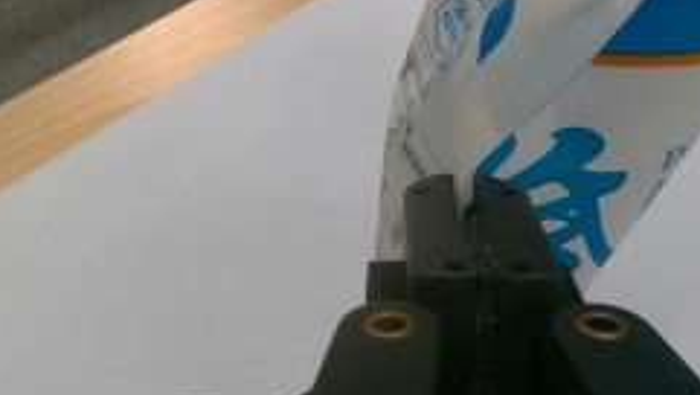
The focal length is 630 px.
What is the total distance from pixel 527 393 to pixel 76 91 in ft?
0.894

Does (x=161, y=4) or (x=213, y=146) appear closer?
(x=213, y=146)

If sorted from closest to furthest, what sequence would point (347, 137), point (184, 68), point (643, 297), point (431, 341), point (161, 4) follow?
point (431, 341) < point (643, 297) < point (347, 137) < point (184, 68) < point (161, 4)

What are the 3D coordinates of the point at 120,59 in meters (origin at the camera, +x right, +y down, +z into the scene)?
(-0.105, -0.063, 0.311)

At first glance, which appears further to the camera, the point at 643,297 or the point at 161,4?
the point at 161,4

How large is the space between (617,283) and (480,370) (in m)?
0.154

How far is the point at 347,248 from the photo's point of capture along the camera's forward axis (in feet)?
0.762

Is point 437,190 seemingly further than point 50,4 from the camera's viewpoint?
No

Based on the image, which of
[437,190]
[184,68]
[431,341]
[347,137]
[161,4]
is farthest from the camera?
[161,4]

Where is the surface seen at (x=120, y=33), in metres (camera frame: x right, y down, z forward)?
(-0.406, -0.291, 1.202)

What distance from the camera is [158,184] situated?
0.251 metres

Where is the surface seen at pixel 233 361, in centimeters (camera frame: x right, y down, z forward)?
(-3.8, 5.5, 21.2)

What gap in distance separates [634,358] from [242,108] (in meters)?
0.220

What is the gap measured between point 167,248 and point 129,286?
1.8 cm

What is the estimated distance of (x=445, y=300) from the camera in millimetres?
84

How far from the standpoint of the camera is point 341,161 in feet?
0.826

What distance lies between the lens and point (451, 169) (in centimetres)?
12.9

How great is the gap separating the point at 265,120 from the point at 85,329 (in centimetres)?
10.3

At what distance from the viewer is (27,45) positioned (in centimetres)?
119.7

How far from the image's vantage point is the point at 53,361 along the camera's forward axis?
216 millimetres

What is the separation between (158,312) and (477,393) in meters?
0.161

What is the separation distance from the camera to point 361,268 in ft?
0.748

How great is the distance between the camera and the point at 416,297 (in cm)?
8.5
